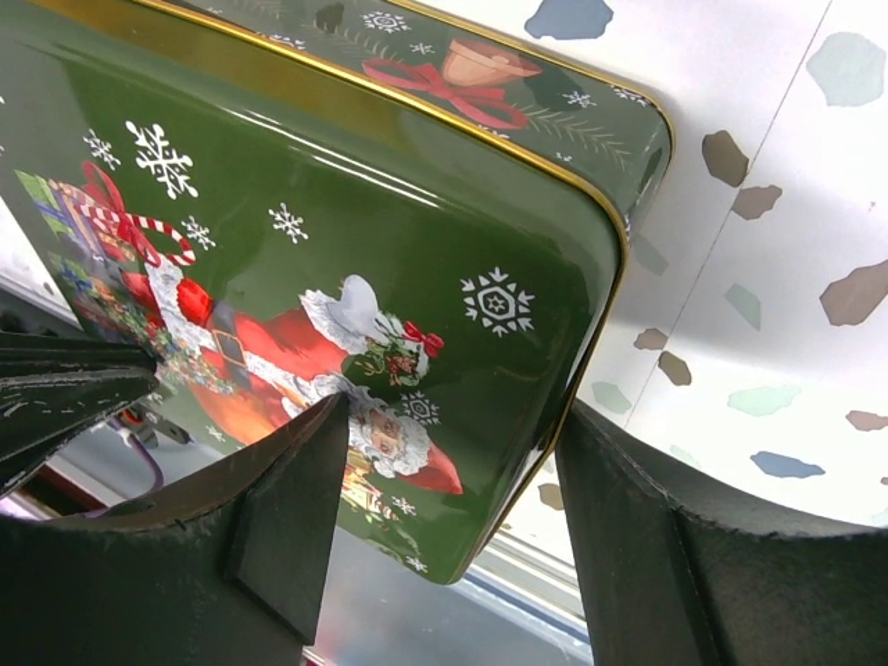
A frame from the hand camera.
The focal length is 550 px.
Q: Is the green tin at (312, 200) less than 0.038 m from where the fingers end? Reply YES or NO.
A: NO
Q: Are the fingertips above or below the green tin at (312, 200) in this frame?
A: below
